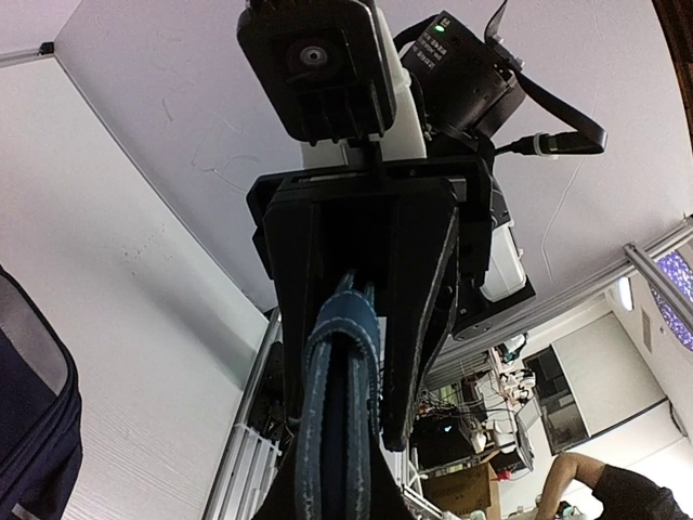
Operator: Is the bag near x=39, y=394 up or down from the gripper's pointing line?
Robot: Down
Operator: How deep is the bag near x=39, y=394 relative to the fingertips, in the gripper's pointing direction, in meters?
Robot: 0.071 m
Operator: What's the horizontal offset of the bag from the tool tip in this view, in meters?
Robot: Left by 0.222 m
